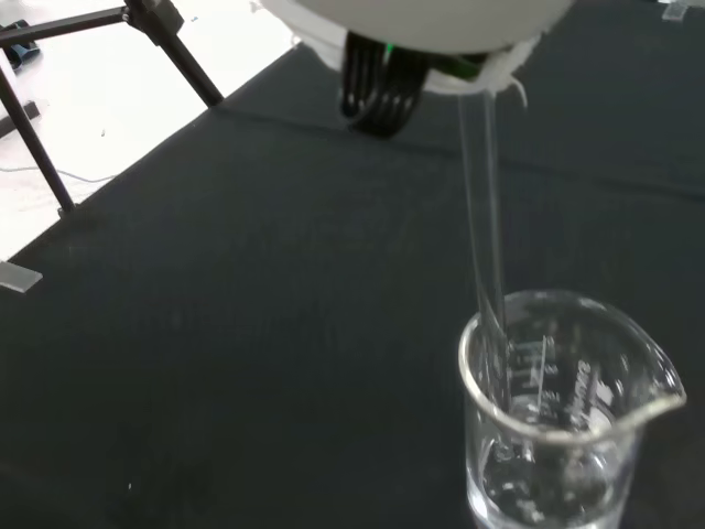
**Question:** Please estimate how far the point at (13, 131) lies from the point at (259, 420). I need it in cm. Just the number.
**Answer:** 227.1

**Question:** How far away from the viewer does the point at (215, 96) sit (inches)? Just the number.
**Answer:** 25.2

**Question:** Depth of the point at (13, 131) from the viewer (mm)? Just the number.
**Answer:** 2270

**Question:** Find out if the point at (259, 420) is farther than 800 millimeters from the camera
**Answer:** No.

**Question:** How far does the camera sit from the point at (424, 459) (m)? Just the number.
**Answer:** 0.322

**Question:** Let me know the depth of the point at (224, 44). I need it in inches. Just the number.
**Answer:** 102.3

